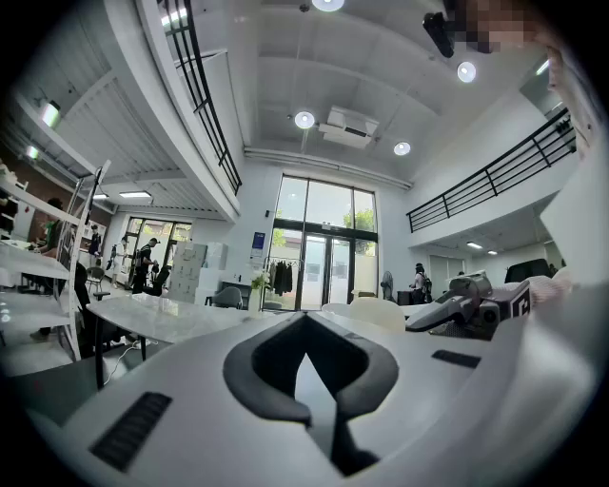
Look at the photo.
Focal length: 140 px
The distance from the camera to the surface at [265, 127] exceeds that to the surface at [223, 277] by 71 centimetres.
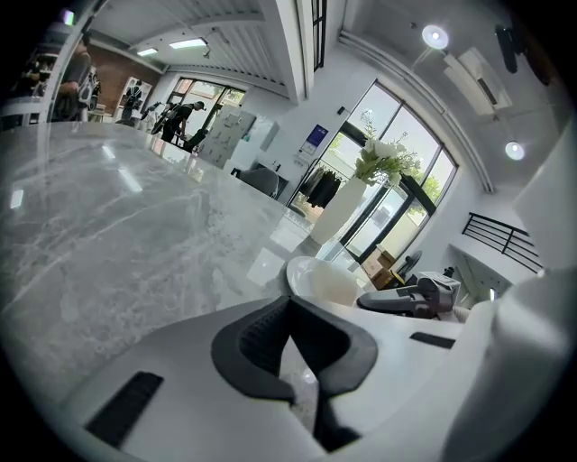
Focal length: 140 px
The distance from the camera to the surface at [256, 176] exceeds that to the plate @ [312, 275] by 125 centimetres.
